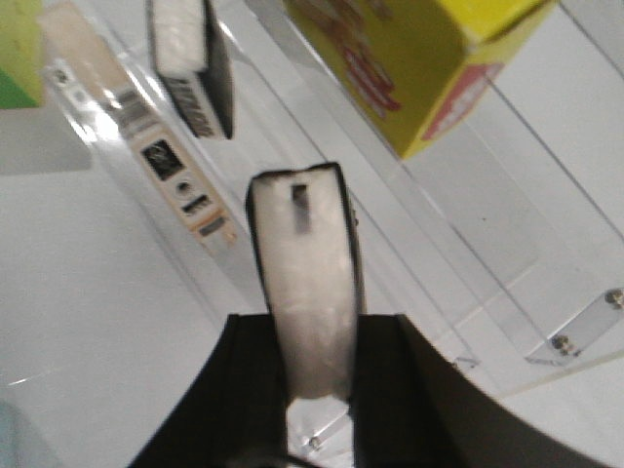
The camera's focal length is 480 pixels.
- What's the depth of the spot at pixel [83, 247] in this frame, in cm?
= 34.0
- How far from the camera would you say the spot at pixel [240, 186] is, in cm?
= 35.8
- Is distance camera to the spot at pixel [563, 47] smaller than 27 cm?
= nope
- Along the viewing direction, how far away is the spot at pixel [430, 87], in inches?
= 6.2
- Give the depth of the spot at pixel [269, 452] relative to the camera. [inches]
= 2.9
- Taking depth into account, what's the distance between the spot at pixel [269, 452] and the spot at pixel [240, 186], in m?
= 0.295
